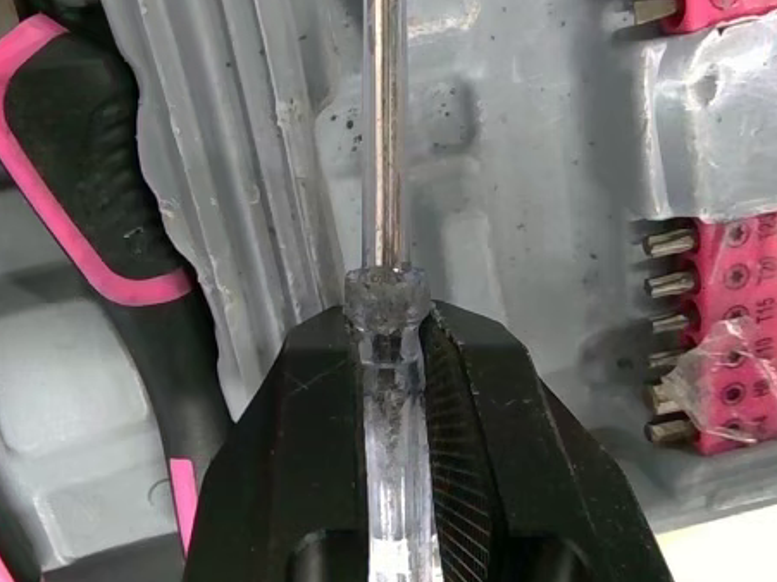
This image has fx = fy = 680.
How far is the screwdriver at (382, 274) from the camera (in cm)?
9.2
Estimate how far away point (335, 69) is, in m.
0.102
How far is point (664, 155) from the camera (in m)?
0.111
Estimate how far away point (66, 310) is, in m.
0.110
